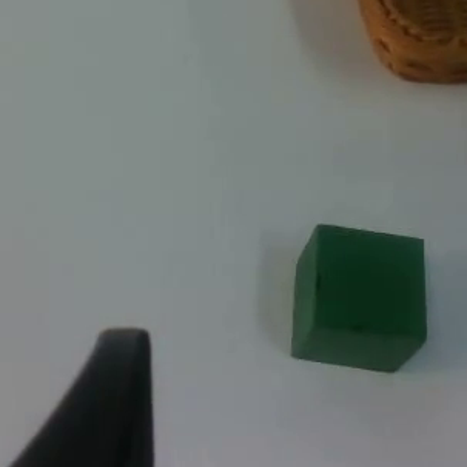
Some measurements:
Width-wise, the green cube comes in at 6.0 cm.
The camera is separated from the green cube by 40.9 cm.
